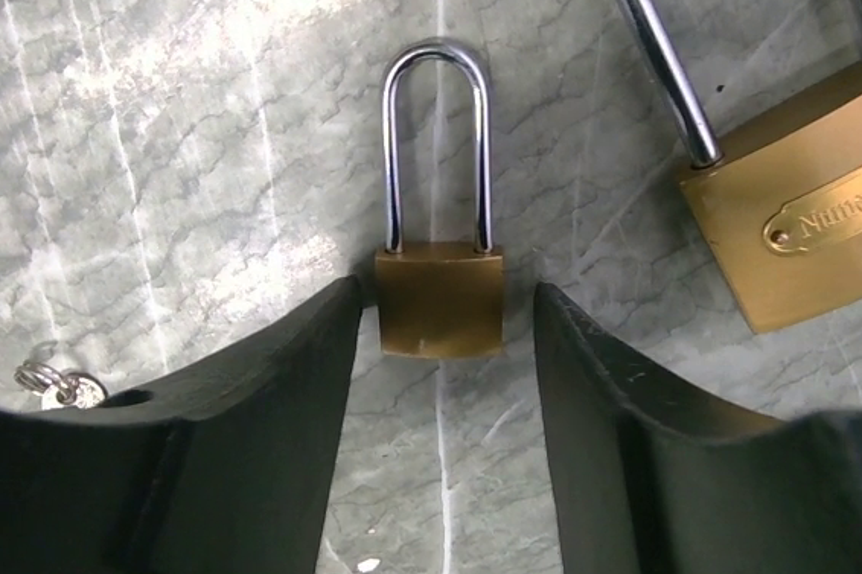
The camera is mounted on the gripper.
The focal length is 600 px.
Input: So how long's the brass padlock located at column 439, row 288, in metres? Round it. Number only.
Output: 0.07
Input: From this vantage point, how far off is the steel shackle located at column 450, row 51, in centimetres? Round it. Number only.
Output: 13
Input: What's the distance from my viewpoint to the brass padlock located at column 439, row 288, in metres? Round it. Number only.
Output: 0.14
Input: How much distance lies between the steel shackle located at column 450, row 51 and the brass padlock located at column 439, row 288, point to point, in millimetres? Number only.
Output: 54
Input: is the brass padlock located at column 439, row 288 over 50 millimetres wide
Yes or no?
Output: no
